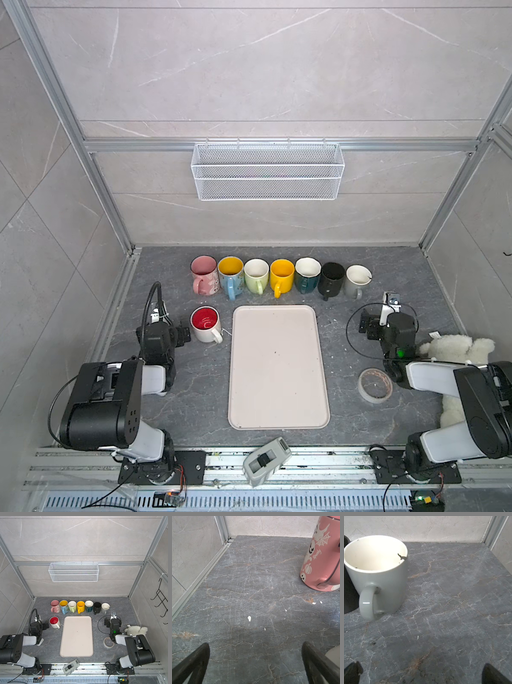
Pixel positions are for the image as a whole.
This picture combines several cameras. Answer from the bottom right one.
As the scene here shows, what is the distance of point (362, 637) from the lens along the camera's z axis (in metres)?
0.193

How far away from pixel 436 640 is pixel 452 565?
0.204 meters

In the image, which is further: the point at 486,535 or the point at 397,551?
the point at 486,535

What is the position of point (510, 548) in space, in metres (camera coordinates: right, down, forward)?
(0.253, -0.151, 0.400)

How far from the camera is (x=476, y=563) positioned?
35.2 cm

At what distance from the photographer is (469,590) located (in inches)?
11.17

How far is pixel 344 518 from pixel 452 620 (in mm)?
399

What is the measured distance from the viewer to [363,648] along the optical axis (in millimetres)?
182

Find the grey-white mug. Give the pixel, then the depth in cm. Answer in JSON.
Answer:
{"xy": [381, 578], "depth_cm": 14.2}

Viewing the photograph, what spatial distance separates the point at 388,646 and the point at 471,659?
0.126 m

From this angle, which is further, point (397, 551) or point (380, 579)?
point (397, 551)

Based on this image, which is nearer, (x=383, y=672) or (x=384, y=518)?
(x=383, y=672)

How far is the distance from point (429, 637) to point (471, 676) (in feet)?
0.254

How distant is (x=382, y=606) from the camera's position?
0.572 feet

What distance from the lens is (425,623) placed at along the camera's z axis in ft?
0.722

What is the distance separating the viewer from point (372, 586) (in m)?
0.142

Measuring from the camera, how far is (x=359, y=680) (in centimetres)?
15.8

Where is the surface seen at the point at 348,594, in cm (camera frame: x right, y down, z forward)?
(-12.7, -0.7, 19.4)
